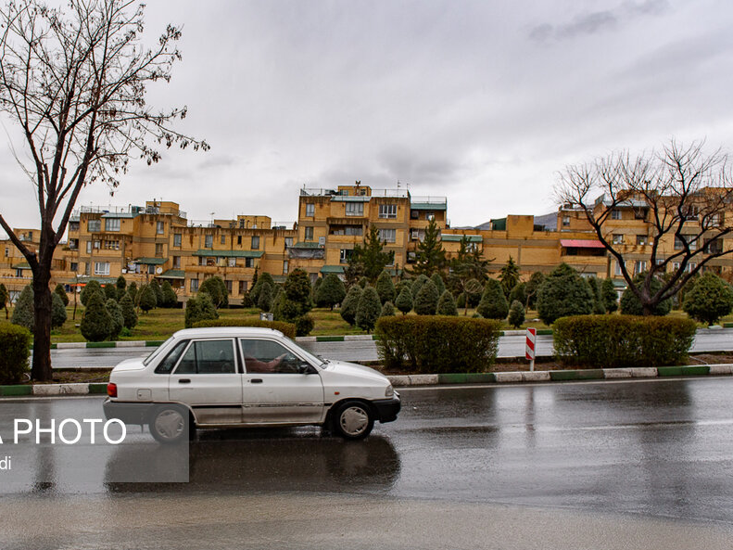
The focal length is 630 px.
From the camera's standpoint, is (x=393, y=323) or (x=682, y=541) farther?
(x=393, y=323)

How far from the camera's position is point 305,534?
17.4ft

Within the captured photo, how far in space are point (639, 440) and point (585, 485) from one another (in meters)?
2.30

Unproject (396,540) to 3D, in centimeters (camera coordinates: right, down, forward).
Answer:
(24, 217, 526)

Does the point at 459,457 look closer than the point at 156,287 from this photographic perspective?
Yes

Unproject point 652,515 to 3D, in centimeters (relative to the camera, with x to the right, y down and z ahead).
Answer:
(260, 219, 598)

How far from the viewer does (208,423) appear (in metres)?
7.80

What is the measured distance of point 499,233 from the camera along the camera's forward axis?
6714 centimetres

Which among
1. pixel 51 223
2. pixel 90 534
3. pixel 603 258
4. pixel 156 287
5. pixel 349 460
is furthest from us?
pixel 603 258

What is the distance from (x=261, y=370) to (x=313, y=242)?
58676 millimetres

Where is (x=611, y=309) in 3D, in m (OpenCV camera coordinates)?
(13.49, 1.89, 35.96)

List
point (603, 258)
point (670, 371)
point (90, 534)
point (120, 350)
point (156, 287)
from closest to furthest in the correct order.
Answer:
point (90, 534)
point (670, 371)
point (120, 350)
point (156, 287)
point (603, 258)

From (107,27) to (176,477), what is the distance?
994cm

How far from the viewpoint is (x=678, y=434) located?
898 centimetres

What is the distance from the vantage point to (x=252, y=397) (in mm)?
7801

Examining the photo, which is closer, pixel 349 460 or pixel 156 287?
pixel 349 460

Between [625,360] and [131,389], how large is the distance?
11.1 m

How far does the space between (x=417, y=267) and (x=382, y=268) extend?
329cm

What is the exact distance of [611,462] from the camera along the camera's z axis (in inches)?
300

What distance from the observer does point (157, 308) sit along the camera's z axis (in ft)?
170

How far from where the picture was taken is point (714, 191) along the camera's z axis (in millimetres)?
21540

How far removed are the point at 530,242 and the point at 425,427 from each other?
5998 cm

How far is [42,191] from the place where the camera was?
40.7 feet
